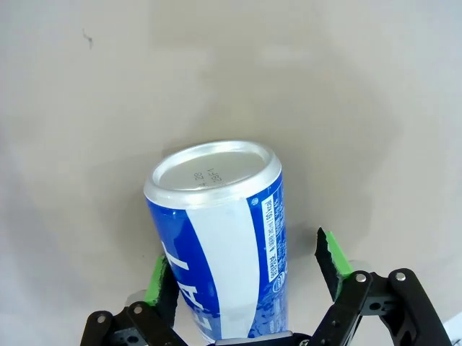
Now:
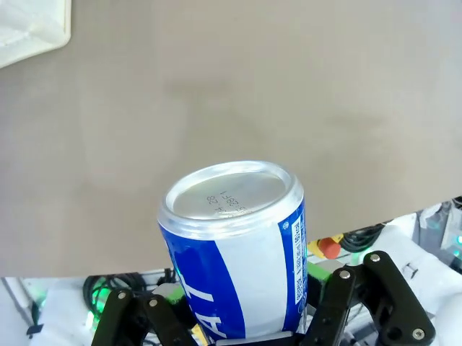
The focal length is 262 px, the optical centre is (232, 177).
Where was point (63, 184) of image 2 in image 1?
out of view
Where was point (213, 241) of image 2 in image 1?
moved
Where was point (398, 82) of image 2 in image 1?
out of view
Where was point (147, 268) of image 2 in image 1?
out of view
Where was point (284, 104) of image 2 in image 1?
[321, 295]
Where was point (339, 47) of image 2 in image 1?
[441, 161]
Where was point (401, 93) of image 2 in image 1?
out of view
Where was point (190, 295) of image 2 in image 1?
on the gripper
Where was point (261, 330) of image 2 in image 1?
moved
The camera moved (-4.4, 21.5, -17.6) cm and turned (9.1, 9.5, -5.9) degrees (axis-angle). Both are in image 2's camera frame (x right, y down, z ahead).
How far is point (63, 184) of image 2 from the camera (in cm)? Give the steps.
Same point in image 1: out of view, so can't triangulate
Estimated depth ≈ 30.8 cm
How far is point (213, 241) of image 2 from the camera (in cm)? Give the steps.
Same point in image 1: it moved, so can't triangulate
Estimated depth ≈ 8.1 cm
